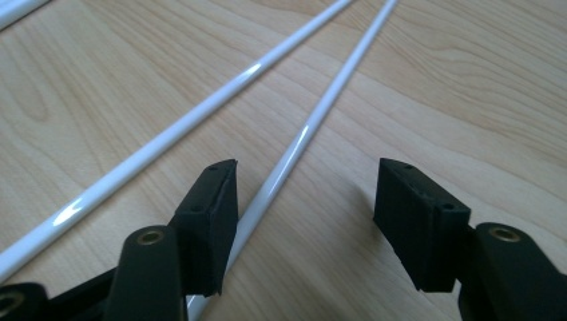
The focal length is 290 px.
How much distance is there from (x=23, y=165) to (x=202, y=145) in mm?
70

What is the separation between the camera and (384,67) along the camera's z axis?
0.440 feet

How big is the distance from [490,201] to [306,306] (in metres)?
0.081

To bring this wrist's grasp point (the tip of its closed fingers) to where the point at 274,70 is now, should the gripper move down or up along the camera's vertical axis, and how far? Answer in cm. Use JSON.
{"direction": "up", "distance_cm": 4.8}

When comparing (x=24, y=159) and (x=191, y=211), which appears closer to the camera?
(x=191, y=211)

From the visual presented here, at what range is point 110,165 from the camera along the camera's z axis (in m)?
0.114

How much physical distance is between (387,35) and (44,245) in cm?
16.8

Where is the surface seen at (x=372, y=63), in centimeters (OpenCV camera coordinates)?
(4.2, -4.5, 13.5)

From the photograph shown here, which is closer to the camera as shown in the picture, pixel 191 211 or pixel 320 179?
pixel 191 211

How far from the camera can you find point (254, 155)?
0.117 meters

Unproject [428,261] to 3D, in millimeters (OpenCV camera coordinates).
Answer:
(34, 24, 68)

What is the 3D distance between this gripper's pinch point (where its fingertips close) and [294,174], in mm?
5

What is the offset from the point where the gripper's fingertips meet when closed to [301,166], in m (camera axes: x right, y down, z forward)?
(-0.001, -0.004, 0.003)

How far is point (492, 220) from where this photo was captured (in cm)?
10.9

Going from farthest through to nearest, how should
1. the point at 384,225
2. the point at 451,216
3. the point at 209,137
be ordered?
the point at 209,137 > the point at 384,225 > the point at 451,216

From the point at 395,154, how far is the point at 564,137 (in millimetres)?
75

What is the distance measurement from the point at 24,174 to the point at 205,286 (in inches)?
3.79

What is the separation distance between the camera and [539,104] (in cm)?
12.9

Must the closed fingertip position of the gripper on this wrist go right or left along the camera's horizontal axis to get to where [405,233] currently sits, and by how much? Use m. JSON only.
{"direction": "right", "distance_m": 0.023}

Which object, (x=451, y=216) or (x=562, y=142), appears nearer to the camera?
(x=451, y=216)

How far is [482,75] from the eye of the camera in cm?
13.4

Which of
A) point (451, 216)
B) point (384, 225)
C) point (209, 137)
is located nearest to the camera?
point (451, 216)

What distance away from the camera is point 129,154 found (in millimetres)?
116

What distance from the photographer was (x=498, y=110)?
0.417ft

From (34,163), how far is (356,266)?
13.0cm

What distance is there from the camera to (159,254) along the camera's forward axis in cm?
5.7

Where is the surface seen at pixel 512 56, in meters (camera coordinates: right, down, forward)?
(0.110, -0.050, 0.138)
